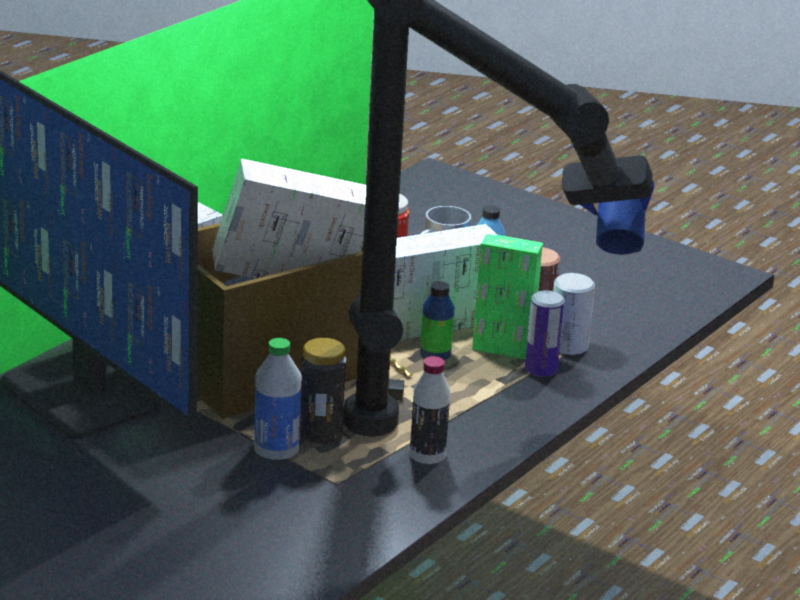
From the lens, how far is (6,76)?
294.1cm

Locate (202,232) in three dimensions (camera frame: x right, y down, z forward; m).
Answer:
(-0.307, -0.105, 3.070)

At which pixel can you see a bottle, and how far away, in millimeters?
(437, 322), 3155 millimeters

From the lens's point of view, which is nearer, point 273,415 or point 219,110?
point 273,415

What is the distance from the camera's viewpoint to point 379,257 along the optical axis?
2848 millimetres

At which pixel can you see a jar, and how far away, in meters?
(322,390), 2.898 meters

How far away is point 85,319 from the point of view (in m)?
2.954

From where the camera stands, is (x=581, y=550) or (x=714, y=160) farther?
(x=714, y=160)

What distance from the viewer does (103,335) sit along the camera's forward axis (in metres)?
2.925

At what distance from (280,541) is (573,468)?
1462 mm

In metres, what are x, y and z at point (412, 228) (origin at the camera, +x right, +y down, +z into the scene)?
(0.023, -0.131, 3.626)

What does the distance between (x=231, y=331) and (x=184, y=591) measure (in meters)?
0.471

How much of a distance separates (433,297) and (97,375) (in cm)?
54.6

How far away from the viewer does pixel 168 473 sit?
285.8cm

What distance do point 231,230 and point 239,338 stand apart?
0.546ft

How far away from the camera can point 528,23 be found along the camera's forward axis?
5.941 metres

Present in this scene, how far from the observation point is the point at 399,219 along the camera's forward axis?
11.395 feet

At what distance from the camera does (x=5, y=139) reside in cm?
299.3

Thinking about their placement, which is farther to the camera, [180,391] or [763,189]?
[763,189]
